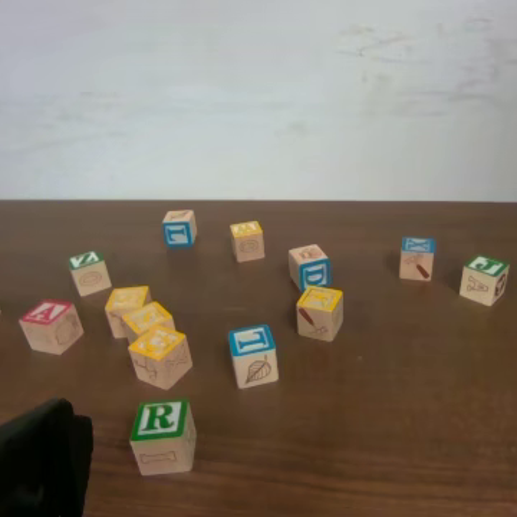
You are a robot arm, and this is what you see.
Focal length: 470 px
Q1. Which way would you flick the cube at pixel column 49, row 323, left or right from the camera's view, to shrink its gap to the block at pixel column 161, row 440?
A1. Right.

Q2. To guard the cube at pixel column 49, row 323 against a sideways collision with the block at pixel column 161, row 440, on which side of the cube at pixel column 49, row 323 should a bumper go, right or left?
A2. Right.

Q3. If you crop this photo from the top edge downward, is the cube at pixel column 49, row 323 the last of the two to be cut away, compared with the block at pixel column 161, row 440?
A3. No.

